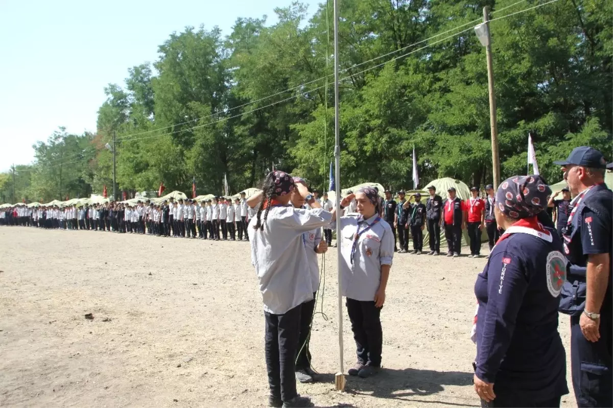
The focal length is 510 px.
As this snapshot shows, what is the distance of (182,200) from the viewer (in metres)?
29.6

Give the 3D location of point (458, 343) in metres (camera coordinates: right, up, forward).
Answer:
(1.80, -1.66, 5.99)

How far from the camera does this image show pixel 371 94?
29.3 meters

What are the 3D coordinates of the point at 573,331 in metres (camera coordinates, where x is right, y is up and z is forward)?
(1.73, -0.83, 3.28)

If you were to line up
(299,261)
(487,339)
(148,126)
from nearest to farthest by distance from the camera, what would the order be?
(487,339) < (299,261) < (148,126)

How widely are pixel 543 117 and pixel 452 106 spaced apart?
4301 millimetres

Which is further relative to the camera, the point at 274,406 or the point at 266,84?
the point at 266,84

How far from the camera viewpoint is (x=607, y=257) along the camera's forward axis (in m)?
3.11

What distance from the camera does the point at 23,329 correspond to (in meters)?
7.01

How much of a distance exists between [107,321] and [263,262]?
4291mm

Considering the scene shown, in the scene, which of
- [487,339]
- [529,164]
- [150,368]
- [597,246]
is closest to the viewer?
[487,339]

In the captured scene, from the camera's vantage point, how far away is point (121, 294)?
9.47 metres

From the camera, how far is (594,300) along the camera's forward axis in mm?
3107

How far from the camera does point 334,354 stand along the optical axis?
18.7ft

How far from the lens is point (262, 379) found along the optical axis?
5031 mm

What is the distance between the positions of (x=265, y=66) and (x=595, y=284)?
37.5 m

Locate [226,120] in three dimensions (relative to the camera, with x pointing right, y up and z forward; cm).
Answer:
(-700, 734, 4438)

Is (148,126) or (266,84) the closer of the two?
(266,84)

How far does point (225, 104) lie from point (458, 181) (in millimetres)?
30963

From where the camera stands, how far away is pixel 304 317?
485 centimetres

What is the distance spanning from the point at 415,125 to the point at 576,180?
2577cm

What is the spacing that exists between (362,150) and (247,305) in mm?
23444

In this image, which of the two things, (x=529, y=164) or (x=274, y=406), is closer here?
(x=274, y=406)
